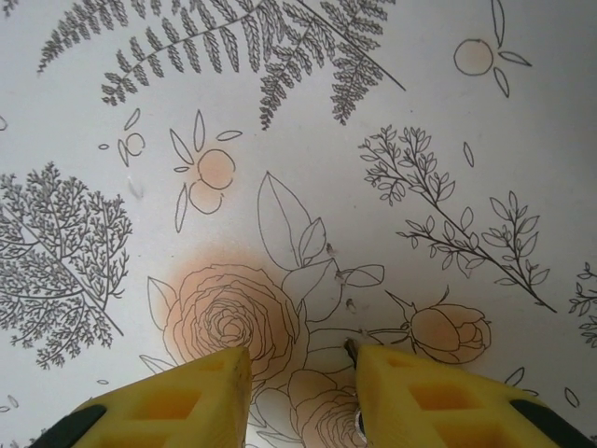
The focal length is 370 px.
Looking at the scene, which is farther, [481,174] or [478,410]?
[481,174]

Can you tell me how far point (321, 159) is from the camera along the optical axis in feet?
0.295

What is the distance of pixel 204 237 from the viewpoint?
0.098 metres

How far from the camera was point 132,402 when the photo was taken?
0.065 metres

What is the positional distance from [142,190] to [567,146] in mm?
105

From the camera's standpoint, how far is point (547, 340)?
8.6cm

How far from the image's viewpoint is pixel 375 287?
9.2 cm

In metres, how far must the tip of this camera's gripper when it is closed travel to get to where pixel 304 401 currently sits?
0.015

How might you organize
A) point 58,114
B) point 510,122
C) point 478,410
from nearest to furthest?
point 478,410, point 510,122, point 58,114

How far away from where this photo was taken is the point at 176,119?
9.5 cm

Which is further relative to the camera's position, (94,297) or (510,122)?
(94,297)

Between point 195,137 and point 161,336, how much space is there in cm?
5.7

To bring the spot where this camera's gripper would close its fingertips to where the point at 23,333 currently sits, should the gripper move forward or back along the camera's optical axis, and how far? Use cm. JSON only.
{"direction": "forward", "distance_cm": 2.1}

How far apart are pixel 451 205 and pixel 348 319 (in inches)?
1.50

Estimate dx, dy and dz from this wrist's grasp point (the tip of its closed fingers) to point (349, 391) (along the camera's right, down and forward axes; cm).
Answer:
(1.2, 0.9, 0.4)

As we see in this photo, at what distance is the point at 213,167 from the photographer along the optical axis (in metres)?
0.095

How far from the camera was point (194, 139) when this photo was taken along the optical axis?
0.095 metres

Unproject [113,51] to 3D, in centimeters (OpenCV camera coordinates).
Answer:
(-5.0, -4.6, 9.6)

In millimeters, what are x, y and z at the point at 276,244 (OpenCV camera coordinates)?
(-6, 5, 95)

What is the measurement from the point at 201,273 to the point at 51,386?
67 mm

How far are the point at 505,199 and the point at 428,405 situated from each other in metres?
0.048

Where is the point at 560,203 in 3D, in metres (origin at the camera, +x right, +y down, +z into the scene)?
(0.058, -0.004, 0.081)

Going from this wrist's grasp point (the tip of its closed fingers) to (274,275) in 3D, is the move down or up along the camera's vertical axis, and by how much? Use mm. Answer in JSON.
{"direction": "up", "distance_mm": 22}

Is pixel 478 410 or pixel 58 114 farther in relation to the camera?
pixel 58 114

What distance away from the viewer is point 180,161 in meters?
0.097

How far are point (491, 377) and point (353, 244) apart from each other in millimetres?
48

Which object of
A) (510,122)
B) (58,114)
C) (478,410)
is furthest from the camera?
(58,114)
